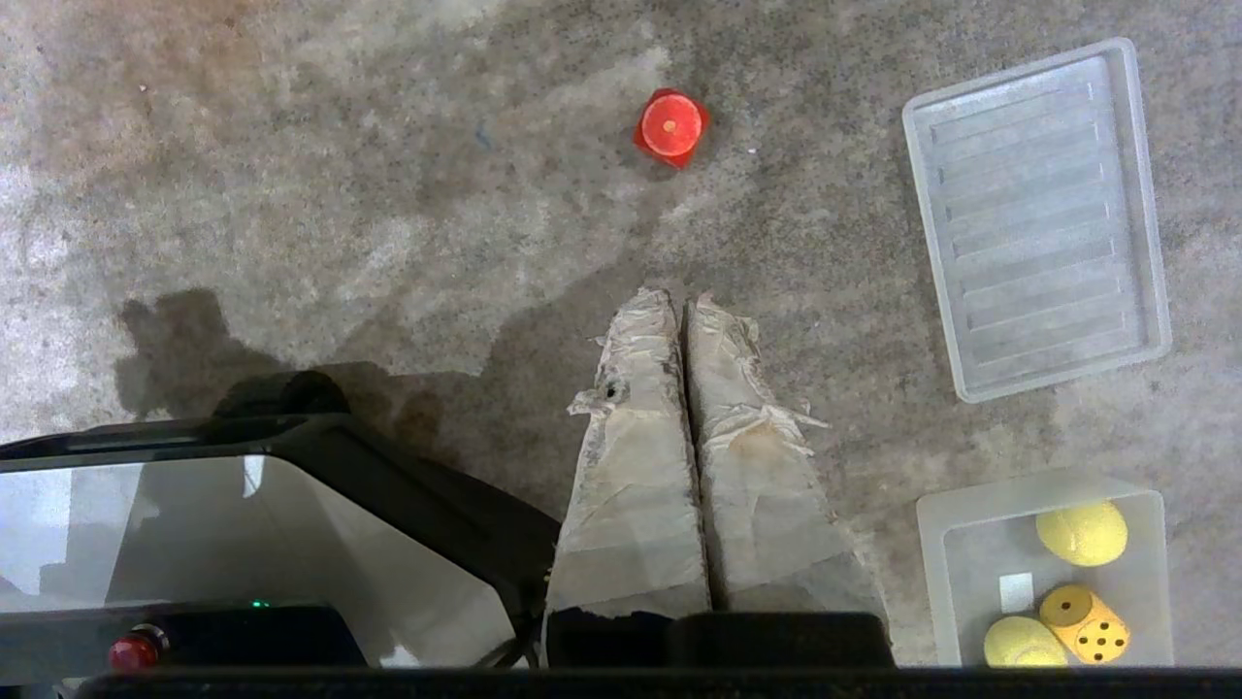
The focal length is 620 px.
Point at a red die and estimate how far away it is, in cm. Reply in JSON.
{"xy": [670, 127], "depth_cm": 48.5}
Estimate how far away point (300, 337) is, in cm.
59.3
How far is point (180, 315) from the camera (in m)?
0.596
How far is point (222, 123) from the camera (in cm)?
55.6
